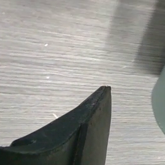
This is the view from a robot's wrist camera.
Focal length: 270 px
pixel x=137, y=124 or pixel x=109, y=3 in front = pixel x=109, y=3
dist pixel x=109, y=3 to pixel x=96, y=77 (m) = 0.069
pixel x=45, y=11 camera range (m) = 0.199
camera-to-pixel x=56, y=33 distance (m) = 0.210
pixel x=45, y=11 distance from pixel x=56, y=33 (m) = 0.019
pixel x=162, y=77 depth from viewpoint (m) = 0.228
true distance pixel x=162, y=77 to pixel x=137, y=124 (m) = 0.070
